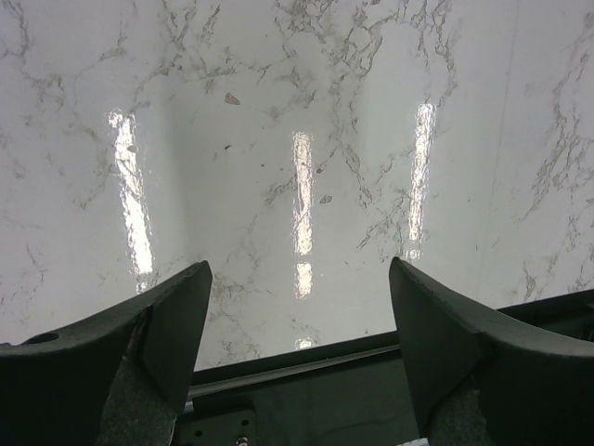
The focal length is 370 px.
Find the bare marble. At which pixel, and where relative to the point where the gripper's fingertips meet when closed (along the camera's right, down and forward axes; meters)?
[297, 168], offset (-0.002, -0.061, 0.130)

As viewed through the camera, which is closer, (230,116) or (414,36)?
(230,116)

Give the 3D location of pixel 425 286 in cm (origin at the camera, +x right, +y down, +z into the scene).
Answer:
(3.8, 1.9, 11.1)

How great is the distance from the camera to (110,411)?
7.3 cm

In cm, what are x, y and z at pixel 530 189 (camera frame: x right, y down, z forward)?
(22.4, -3.5, 35.4)

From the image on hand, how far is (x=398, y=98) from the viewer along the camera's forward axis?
28.7 cm

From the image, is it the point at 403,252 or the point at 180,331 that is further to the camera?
the point at 403,252

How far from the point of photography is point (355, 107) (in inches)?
10.97

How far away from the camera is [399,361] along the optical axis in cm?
36.8

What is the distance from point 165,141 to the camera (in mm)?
247

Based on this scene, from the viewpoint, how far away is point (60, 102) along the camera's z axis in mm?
223

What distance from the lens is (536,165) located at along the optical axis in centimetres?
34.8

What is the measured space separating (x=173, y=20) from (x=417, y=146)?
20.4 cm

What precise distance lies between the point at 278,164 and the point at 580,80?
11.65 inches

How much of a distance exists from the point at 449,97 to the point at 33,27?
0.959 feet

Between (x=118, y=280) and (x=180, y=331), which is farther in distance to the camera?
(x=118, y=280)

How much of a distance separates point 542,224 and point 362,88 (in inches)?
9.75

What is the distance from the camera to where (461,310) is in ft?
0.304
